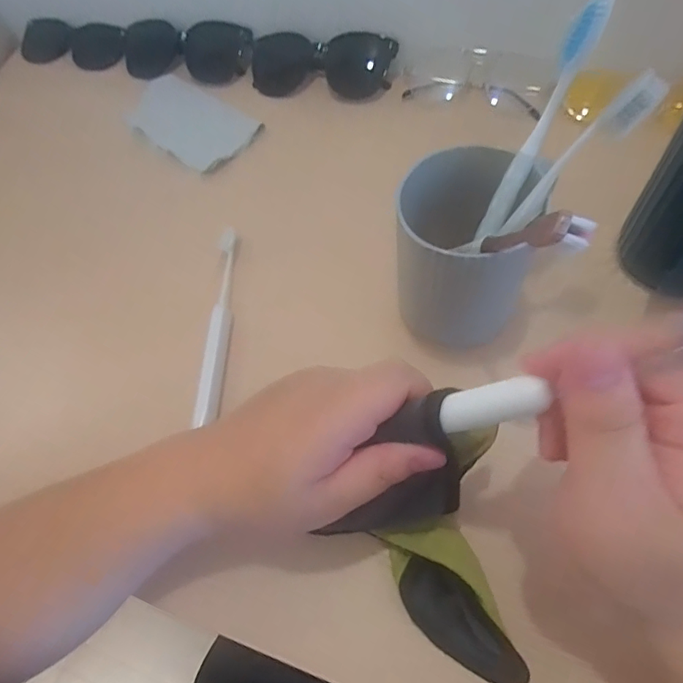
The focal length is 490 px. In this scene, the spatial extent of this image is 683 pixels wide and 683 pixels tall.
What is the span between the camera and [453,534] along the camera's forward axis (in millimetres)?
261

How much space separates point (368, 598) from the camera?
0.278 metres

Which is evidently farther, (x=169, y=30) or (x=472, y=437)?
(x=169, y=30)

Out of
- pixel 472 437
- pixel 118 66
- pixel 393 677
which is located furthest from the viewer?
pixel 118 66

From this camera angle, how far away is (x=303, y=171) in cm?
46.3

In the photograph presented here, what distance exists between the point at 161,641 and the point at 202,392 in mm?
1127

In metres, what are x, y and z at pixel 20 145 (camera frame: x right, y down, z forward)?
(-0.301, -0.183, 0.463)

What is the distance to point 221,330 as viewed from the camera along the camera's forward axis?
1.169 ft

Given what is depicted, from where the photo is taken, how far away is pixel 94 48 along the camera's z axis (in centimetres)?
52.0

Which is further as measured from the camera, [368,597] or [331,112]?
[331,112]

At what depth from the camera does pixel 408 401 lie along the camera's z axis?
0.712 feet

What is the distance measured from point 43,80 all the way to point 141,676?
1216mm

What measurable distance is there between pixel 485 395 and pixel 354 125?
1.157 ft

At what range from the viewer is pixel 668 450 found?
15.3 centimetres

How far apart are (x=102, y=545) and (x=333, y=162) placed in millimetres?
369

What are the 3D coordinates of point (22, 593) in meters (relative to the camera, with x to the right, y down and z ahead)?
(-0.157, 0.124, 0.233)

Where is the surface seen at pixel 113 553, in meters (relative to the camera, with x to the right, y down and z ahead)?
(-0.120, 0.112, 0.252)

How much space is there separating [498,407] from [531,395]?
14 mm

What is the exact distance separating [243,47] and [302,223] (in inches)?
7.08

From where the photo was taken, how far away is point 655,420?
6.09 inches

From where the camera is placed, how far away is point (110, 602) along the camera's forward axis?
265 mm

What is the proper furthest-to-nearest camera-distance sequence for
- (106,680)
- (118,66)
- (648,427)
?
(106,680)
(118,66)
(648,427)

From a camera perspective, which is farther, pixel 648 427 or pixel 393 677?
pixel 393 677
